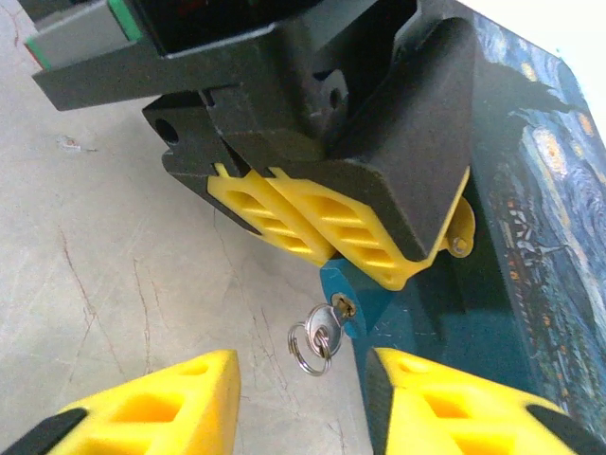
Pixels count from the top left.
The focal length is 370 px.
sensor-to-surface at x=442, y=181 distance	3 in
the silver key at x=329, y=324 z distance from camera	4 in
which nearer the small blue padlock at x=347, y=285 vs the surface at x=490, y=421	The surface at x=490, y=421
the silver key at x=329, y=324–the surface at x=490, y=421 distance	2 in
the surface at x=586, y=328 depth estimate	5 in
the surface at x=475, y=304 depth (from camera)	4 in
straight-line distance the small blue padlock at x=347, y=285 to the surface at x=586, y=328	3 in
